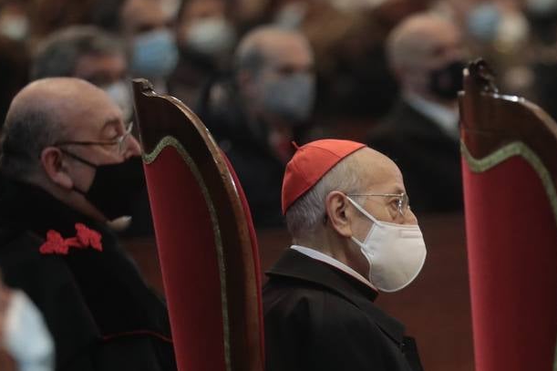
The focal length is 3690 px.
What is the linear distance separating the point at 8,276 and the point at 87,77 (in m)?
3.34

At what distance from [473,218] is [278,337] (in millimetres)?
1159

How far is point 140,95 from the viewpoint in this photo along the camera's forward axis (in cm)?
724

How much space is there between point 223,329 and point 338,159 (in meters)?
0.61

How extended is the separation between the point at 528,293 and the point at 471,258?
309 mm

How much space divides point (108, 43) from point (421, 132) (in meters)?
2.60

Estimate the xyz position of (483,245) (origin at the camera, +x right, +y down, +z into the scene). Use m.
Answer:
(0.33, 0.10, 5.88)

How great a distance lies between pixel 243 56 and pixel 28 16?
475cm

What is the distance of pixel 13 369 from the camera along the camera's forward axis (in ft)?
15.2

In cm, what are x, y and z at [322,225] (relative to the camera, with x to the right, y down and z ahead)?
(9, 8, 735)

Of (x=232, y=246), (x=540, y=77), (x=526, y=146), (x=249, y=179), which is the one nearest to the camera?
(x=526, y=146)

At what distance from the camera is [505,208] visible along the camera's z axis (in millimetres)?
5724

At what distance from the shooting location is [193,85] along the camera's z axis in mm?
15390

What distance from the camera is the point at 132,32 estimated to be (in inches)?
547

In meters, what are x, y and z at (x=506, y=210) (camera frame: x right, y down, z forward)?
(0.35, 0.04, 5.72)

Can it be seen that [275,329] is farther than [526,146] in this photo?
Yes

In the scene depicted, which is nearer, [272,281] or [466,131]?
[466,131]

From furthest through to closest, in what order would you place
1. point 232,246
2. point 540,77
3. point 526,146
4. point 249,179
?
1. point 540,77
2. point 249,179
3. point 232,246
4. point 526,146

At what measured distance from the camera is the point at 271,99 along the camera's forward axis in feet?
43.2

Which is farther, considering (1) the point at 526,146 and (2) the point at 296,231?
(2) the point at 296,231

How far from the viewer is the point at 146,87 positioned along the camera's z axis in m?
7.27

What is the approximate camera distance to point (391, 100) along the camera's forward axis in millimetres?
18257

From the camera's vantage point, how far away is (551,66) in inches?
778
